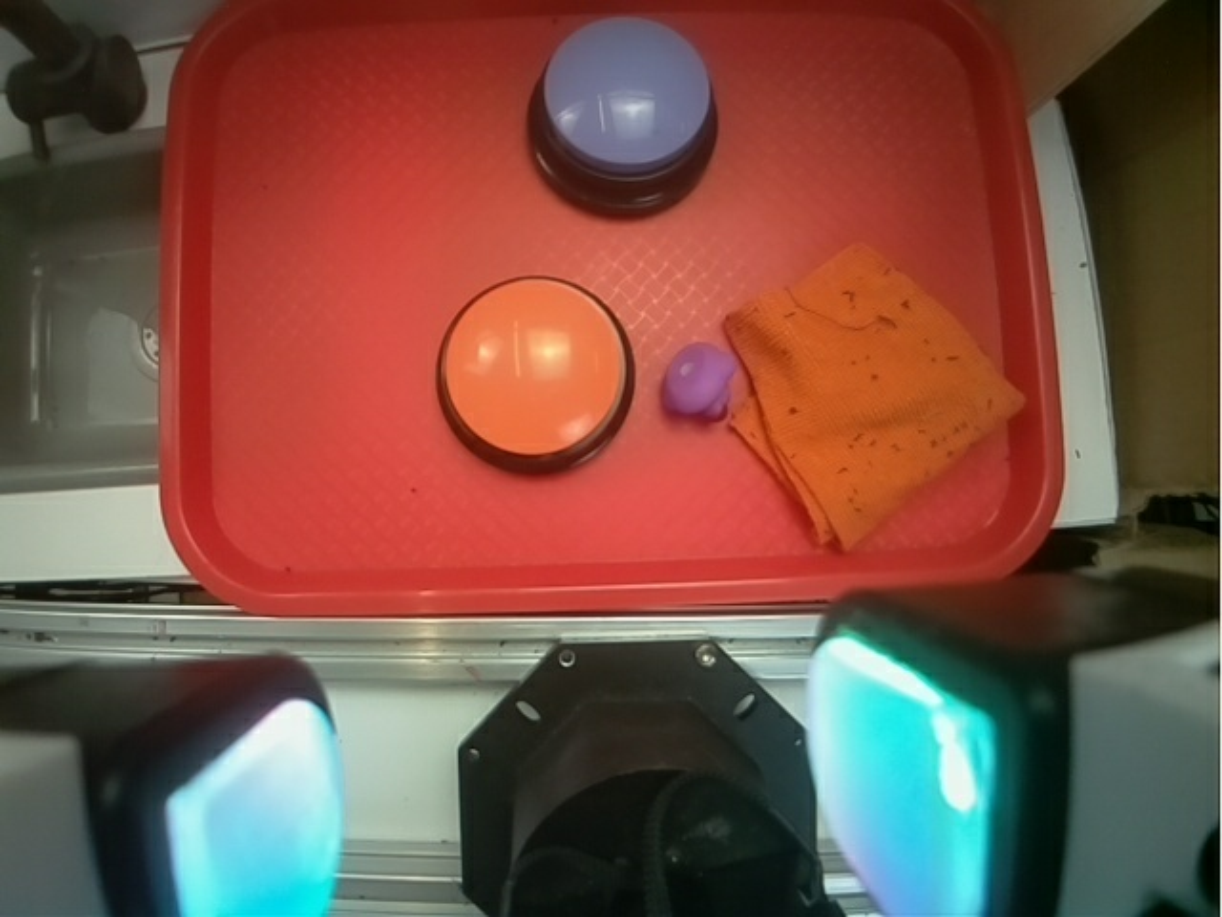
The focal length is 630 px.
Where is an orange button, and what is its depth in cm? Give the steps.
Pixel: (535, 369)
Edges: (438, 375), (632, 375)
Size in pixels = 632 - 438 = 194 px
True size: about 7.9 cm
Distance = focal length * true size / size in pixels = 630 * 7.9 / 194 = 25.7 cm
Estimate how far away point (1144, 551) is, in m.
0.291
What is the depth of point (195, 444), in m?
0.273
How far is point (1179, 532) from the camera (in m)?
0.286
